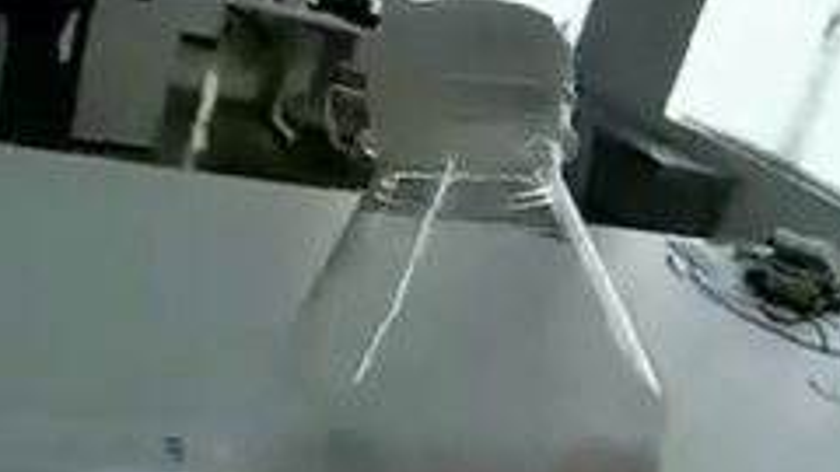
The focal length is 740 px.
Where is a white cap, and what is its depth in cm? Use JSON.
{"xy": [484, 61], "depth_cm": 10.7}
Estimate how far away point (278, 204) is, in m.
1.012
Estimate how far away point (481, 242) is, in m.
0.099
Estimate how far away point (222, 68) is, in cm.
467.6
